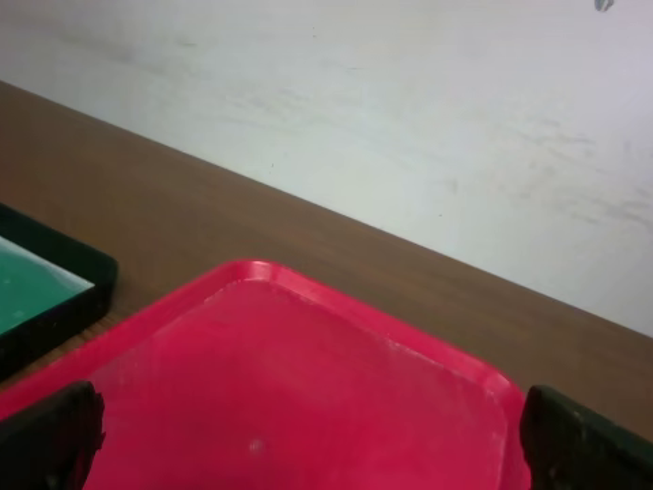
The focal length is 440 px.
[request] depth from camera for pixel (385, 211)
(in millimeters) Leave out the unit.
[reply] 648
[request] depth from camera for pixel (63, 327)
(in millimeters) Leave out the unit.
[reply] 315
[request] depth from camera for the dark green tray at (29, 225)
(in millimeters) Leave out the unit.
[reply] 386
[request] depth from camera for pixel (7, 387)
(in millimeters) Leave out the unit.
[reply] 274
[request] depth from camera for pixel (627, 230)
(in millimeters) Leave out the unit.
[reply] 536
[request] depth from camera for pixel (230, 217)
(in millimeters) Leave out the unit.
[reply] 576
